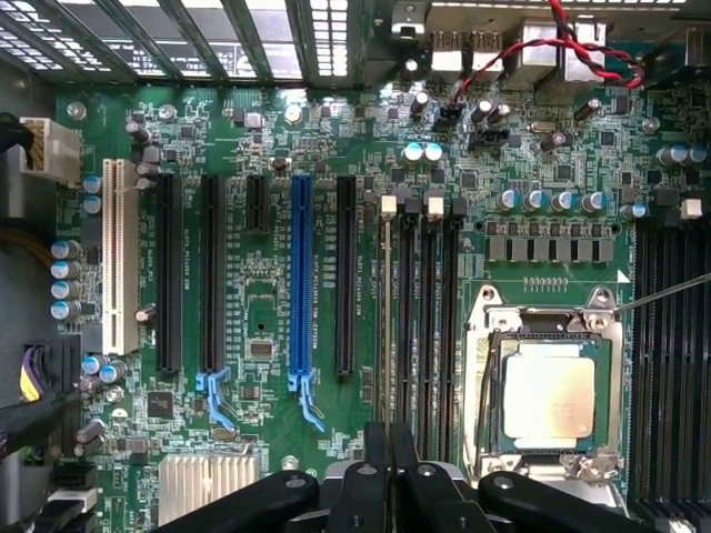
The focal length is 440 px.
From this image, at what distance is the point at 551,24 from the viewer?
0.179 meters

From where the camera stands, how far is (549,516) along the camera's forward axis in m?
0.089

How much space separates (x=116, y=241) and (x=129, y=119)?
0.059 m

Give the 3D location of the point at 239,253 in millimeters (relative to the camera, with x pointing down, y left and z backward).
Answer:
(-8, 54, -207)

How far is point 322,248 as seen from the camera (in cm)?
20.8

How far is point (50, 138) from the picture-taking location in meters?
0.181

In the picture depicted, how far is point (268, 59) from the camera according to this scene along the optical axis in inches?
7.16

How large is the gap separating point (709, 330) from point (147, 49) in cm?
28.4

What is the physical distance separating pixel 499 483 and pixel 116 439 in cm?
18.3

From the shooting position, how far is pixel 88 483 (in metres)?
0.202

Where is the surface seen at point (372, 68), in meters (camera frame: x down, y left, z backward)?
(-0.096, -0.009, -0.205)

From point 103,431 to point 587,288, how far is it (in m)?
0.242

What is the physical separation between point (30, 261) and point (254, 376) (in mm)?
113

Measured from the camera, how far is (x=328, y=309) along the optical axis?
20.9 centimetres

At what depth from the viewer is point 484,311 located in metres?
0.208

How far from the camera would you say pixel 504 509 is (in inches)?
3.76

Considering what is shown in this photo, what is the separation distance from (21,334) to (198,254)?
0.082 m

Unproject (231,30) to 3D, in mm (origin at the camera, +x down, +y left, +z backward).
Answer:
(-91, 46, -163)
